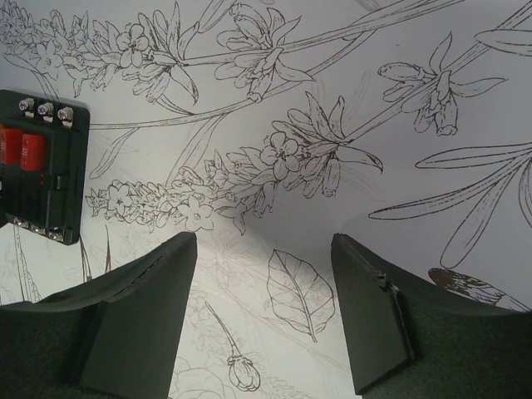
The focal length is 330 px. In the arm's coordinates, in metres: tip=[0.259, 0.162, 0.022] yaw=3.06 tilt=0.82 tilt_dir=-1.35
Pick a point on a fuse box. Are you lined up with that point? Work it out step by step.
Fuse box: at (43, 132)
Where the gripper would land if lowered straight down: (267, 233)
Error right in the image ~ -0.121 m
Error up in the image ~ 0.052 m
Image right, in the arm's axes = (cos(yaw), sin(yaw)) = (cos(3.06), sin(3.06)) = (-0.997, 0.082)
Image up, in the arm's axes = (-sin(yaw), cos(yaw)) = (-0.082, -0.997)
Move = error right * image right + error up * image up = -0.121 * (-0.997, 0.082) + 0.052 * (-0.082, -0.997) = (0.116, -0.062) m
Goal = tip + move = (0.259, 0.162) + (0.116, -0.062) = (0.375, 0.100) m
Distance to move = sqrt(0.116**2 + (-0.062)**2) = 0.132 m
Lined up (within 0.02 m)? 0.132 >= 0.02, so no
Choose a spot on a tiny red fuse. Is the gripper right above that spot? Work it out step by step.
Tiny red fuse: at (32, 160)
Where the gripper would land if lowered straight down: (267, 233)
Error right in the image ~ -0.120 m
Error up in the image ~ 0.037 m
Image right, in the arm's axes = (cos(yaw), sin(yaw)) = (cos(3.06), sin(3.06)) = (-0.997, 0.082)
Image up, in the arm's axes = (-sin(yaw), cos(yaw)) = (-0.082, -0.997)
Move = error right * image right + error up * image up = -0.120 * (-0.997, 0.082) + 0.037 * (-0.082, -0.997) = (0.117, -0.047) m
Goal = tip + move = (0.259, 0.162) + (0.117, -0.047) = (0.376, 0.115) m
Distance to move = sqrt(0.117**2 + (-0.047)**2) = 0.126 m
Lined up (within 0.02 m)? 0.126 >= 0.02, so no
